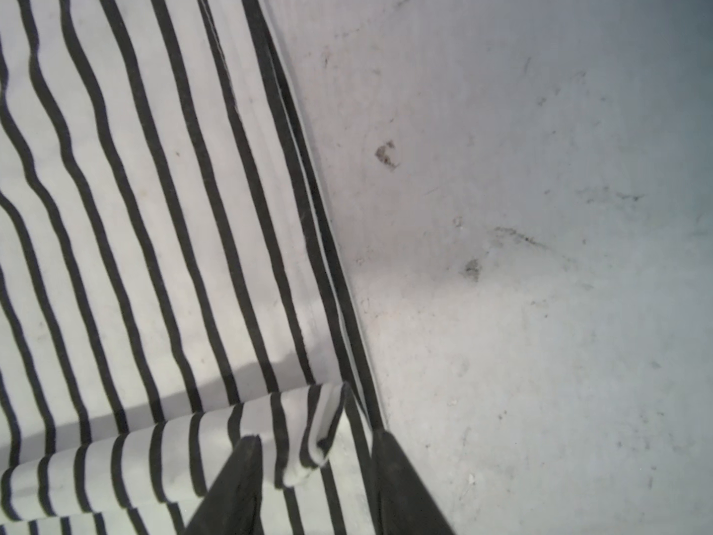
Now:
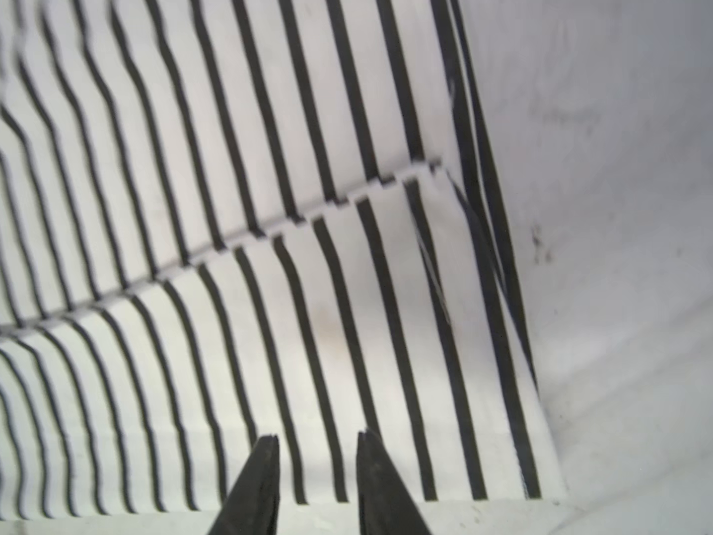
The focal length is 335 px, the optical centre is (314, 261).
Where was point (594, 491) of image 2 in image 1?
out of view
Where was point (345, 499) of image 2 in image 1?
out of view
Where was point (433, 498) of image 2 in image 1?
out of view
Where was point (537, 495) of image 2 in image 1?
out of view
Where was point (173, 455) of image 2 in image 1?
out of view
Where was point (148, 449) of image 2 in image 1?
out of view
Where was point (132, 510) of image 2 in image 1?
out of view
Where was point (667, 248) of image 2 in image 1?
out of view
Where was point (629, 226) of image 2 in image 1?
out of view
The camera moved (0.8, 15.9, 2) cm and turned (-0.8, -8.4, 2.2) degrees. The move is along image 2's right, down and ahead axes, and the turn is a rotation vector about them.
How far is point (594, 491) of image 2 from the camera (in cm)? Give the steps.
Same point in image 1: out of view, so can't triangulate
Depth by eye ≈ 12.7 cm
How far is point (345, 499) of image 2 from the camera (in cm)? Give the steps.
Same point in image 1: out of view, so can't triangulate
Depth by eye ≈ 15.0 cm
